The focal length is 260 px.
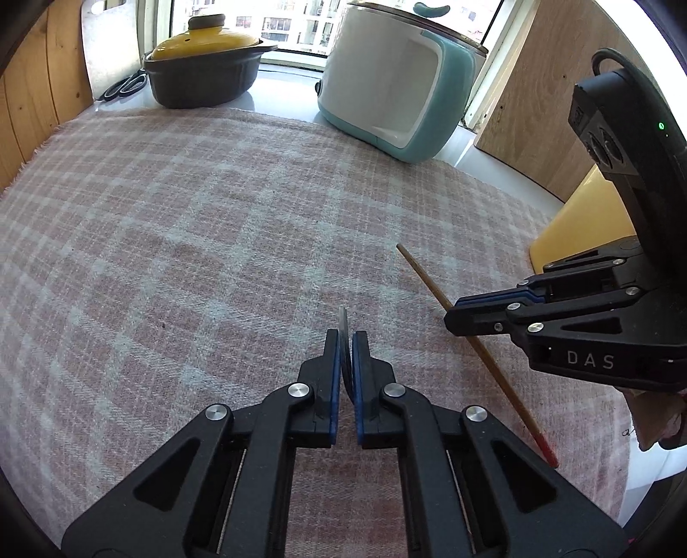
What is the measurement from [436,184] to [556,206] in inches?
12.14

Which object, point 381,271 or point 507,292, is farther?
point 381,271

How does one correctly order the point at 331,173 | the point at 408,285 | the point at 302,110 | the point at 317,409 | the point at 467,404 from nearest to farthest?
the point at 317,409 < the point at 467,404 < the point at 408,285 < the point at 331,173 < the point at 302,110

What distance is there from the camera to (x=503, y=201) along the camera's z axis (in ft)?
0.895

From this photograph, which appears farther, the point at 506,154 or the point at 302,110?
the point at 506,154

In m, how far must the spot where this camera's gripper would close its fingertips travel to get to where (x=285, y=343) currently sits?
0.031

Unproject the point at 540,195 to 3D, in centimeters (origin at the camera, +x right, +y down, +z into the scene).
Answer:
(33.5, -12.9, 34.6)

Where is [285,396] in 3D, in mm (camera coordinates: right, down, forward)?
(-18, 39, 74)

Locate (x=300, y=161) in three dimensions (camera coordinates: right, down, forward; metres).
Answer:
(-0.038, -0.095, 0.215)

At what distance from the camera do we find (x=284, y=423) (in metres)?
0.063

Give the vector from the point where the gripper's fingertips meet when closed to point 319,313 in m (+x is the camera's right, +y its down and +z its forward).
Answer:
(-0.014, -0.011, 0.016)

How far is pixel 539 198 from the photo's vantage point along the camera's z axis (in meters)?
0.336

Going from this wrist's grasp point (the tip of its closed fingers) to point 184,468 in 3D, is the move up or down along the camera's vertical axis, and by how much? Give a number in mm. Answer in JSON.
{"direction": "down", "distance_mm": 18}

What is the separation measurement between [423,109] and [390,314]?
0.164 meters

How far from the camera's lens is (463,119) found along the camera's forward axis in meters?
0.408

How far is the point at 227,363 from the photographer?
11.9 centimetres

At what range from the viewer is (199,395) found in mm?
106

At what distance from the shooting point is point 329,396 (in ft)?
0.251

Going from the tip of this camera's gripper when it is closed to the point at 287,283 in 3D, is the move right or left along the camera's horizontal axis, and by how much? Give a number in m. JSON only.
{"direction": "left", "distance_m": 0.033}

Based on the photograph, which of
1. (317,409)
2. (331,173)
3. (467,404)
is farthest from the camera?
(331,173)

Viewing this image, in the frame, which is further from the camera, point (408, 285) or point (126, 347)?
point (408, 285)

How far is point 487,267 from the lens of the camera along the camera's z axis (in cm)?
20.2

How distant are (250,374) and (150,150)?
0.749 ft

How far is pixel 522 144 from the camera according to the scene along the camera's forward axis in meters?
0.328

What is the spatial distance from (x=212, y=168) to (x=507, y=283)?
10.52 inches

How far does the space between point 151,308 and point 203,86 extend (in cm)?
25.6

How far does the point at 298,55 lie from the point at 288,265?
45.8cm
